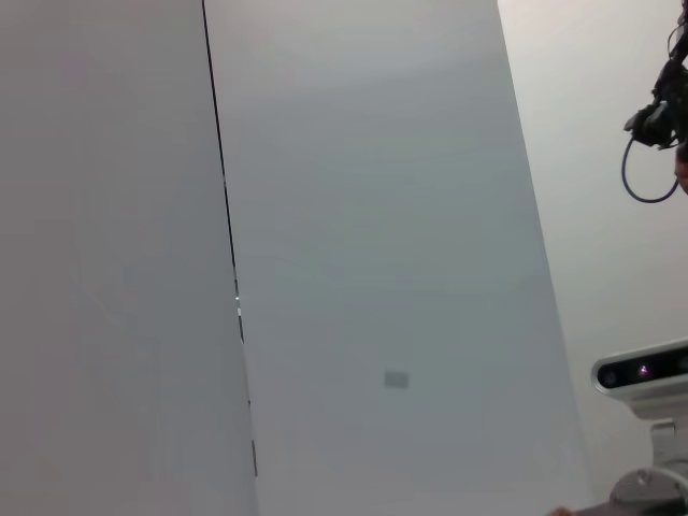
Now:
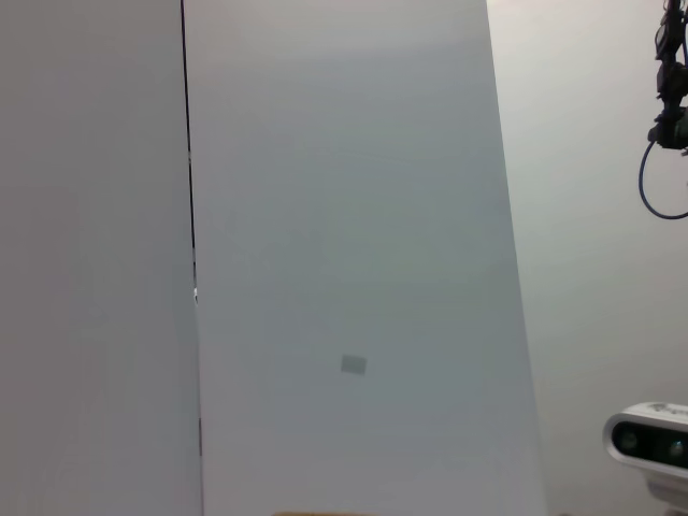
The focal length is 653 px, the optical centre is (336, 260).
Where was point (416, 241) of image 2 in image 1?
[449, 255]
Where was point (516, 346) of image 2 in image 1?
[555, 352]
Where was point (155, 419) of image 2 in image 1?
[212, 444]
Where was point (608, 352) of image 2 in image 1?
[650, 346]
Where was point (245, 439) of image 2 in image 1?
[298, 457]
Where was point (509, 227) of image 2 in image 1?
[539, 236]
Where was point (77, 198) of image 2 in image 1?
[127, 240]
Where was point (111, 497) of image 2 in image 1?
out of view
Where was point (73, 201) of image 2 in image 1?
[123, 243]
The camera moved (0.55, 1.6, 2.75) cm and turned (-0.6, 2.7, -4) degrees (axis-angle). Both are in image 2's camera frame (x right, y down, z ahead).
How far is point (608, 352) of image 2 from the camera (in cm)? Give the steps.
Same point in image 1: (650, 346)
Lens distortion: small
With the camera's turn undone = (650, 346) rotated by (0.6, -2.7, 4) degrees = (606, 357)
Parallax in y = 357 - 352 = 5 px, too small to triangulate
Estimated depth: about 133.9 cm
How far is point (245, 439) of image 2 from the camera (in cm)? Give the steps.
Same point in image 1: (298, 457)
Lens distortion: small
With the camera's turn undone = (298, 457) rotated by (0.6, -2.7, 4) degrees = (254, 446)
Parallax in x = 254 - 245 = 9 px, too small to triangulate
Estimated depth: about 72.2 cm
